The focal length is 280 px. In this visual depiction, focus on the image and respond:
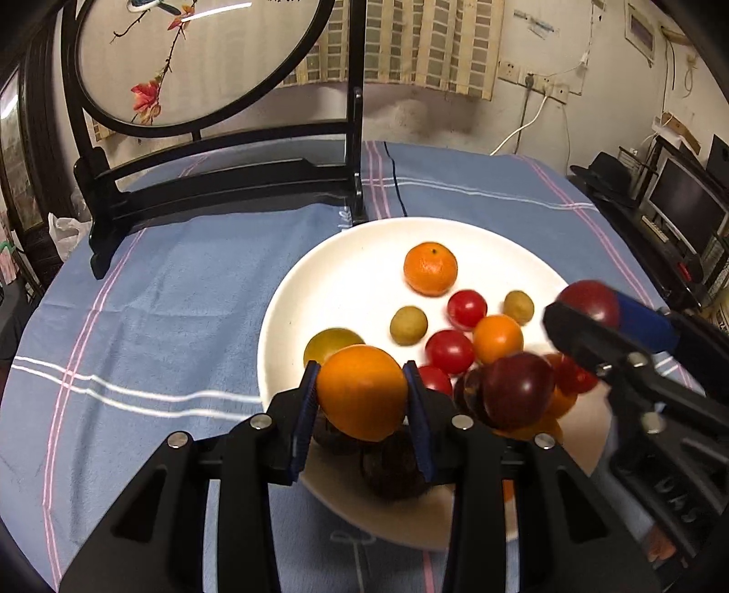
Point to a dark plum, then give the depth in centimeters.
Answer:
(517,390), 11.2 centimeters

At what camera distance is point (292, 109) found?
2.465 feet

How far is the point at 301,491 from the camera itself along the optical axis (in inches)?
5.10

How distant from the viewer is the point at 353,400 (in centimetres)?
9.5

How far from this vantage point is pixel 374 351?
107 mm

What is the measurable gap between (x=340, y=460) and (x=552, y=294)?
21.7 centimetres

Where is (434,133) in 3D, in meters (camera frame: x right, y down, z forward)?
(0.265, -0.594, 0.849)

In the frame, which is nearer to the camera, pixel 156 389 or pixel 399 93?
pixel 156 389

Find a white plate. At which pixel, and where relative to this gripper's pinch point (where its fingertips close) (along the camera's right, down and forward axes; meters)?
(346, 255), offset (-0.011, -0.071, 0.094)

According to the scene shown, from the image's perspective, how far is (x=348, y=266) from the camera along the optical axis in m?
0.223

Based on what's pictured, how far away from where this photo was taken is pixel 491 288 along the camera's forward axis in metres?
0.228

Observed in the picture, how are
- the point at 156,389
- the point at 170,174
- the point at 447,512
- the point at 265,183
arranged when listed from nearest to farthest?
1. the point at 447,512
2. the point at 156,389
3. the point at 265,183
4. the point at 170,174

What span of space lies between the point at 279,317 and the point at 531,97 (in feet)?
3.759

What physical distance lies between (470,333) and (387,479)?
11.9 centimetres

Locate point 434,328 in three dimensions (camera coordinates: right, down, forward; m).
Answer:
(0.055, 0.021, 0.204)

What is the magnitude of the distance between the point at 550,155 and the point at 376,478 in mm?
1259

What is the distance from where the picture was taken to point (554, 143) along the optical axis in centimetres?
80.2

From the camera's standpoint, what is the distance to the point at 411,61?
609 millimetres

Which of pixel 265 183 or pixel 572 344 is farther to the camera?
pixel 265 183

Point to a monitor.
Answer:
[683, 205]
